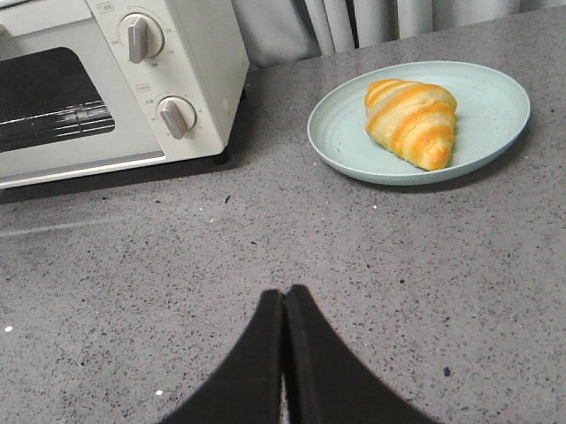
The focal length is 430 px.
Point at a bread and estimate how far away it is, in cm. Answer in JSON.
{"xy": [409, 114], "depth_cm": 38.4}
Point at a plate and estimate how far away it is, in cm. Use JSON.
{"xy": [493, 105], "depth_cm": 42.1}
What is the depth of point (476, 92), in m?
0.445
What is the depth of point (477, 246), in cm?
31.0
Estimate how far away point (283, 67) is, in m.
0.641
